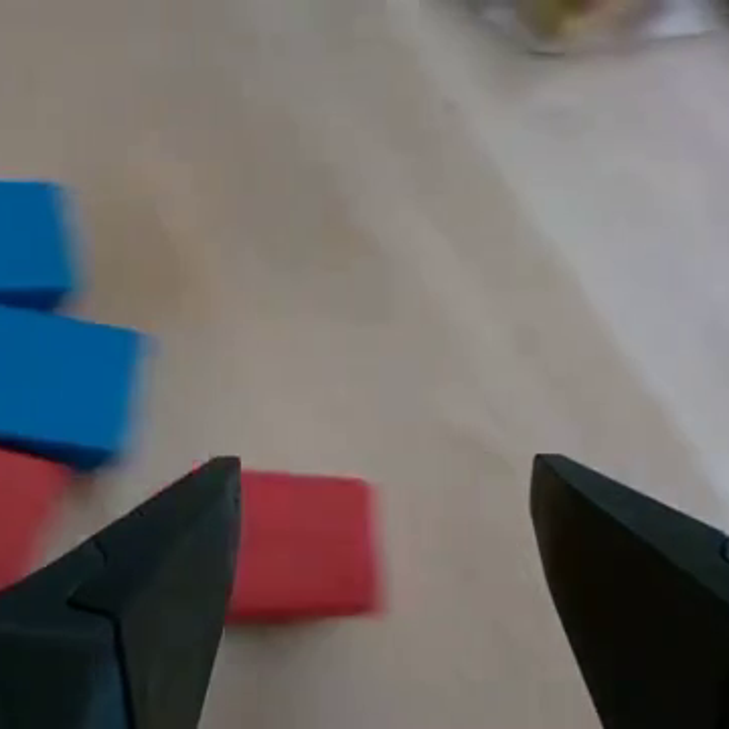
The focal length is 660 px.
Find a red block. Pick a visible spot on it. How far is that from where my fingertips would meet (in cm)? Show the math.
Where the fingertips would meet: pixel (393, 478), depth ~ 10.9 cm
Red block: pixel (306, 545), depth ~ 13.9 cm
Ahead = object depth - fingertip depth = 13.9 - 10.9 = 3.0 cm
Right of the fingertips ~ -1.5 cm
Down from the fingertips ~ 1.9 cm
Distance = sqrt(ahead**2 + right**2 + down**2) = sqrt(3.0**2 + (-1.5)**2 + 1.9**2) = 3.9 cm
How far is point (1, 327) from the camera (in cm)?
13.4
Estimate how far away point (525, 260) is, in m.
0.239
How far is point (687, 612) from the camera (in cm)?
6.7
